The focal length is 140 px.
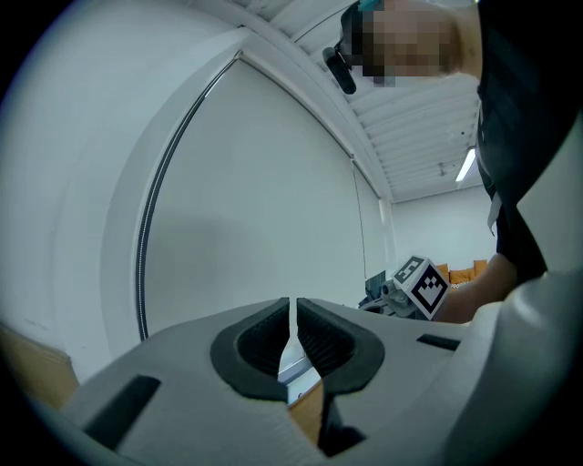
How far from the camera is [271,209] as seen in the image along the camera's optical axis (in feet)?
2.056

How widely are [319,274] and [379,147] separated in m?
2.530

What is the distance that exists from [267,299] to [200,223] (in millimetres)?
382

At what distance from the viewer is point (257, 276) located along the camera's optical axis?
51.3 centimetres

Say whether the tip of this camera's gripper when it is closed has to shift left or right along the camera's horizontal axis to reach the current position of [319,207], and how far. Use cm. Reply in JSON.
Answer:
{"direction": "right", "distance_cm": 17.4}

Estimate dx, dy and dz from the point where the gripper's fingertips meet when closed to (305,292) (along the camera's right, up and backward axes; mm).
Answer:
(60, -266, -572)

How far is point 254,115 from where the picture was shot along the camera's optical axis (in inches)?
25.45

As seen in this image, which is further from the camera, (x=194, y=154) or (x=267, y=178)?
(x=267, y=178)

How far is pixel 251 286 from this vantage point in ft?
1.603

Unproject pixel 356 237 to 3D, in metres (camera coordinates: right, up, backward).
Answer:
(0.659, -0.055, -1.337)

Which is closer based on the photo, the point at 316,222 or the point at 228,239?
the point at 228,239

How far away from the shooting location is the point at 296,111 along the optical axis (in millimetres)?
1009

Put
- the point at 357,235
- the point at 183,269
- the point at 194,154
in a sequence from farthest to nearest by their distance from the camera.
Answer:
the point at 357,235, the point at 194,154, the point at 183,269

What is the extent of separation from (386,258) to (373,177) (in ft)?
5.476

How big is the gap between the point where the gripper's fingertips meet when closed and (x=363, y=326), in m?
0.057

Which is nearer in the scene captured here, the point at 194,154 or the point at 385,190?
the point at 194,154

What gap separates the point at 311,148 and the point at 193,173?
94.1 cm

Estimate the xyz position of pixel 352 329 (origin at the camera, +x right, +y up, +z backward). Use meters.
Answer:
(0.032, -0.052, -0.061)

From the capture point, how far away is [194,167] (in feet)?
1.322

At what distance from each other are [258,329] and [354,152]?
2.369m

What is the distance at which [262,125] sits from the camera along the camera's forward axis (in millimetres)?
680

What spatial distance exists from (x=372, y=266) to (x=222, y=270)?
1.762m

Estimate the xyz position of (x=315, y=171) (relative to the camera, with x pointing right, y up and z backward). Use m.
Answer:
(0.175, 0.458, -0.986)

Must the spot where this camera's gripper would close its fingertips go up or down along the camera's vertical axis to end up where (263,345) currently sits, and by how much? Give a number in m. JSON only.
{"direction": "down", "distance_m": 0.020}

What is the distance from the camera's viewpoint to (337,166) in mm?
1353

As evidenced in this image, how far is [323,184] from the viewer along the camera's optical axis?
40.75 inches

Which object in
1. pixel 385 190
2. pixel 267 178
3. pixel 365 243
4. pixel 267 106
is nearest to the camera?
pixel 267 178
